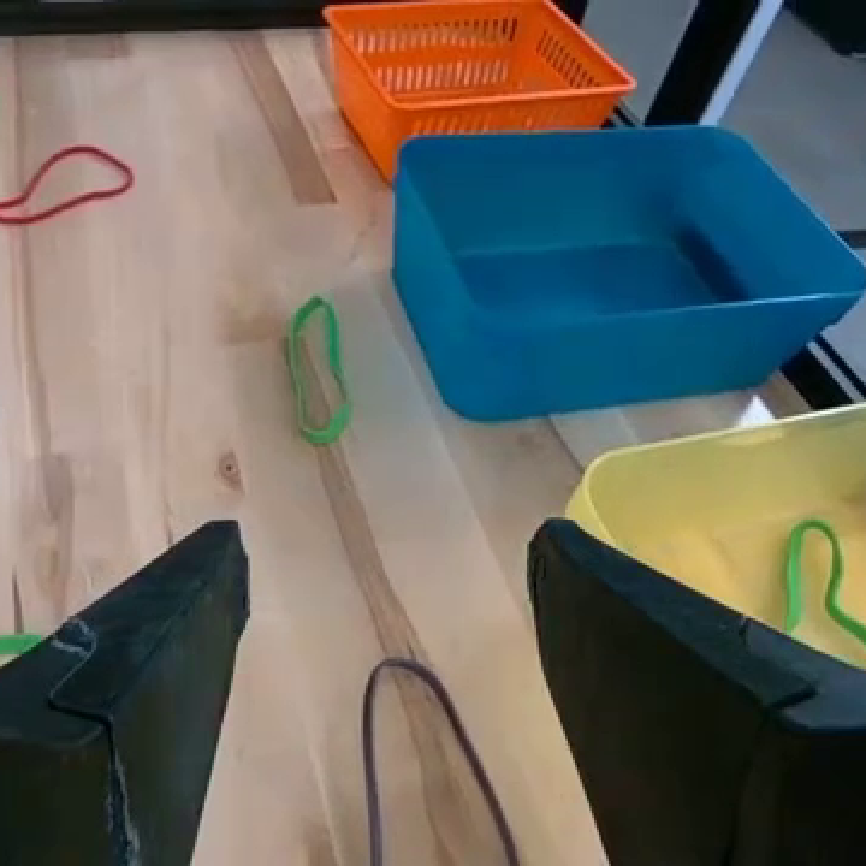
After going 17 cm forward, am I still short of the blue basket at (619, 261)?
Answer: Yes.
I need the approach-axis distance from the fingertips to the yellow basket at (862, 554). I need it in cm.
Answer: To be level with the yellow basket at (862, 554), the gripper must still advance 18.1 cm.
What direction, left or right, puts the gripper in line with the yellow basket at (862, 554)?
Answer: Compared with the jaws, the yellow basket at (862, 554) is off to the right.
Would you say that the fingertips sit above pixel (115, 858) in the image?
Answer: Yes.
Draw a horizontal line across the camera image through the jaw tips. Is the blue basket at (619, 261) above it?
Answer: Yes.
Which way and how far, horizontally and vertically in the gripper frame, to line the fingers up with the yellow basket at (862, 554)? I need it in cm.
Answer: To center the yellow basket at (862, 554) on the tool axis, the gripper moves 20.6 cm to the right and 10.3 cm down.
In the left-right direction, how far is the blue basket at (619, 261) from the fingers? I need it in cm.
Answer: To be in line with the blue basket at (619, 261), the fingertips should slide 14.6 cm to the right.
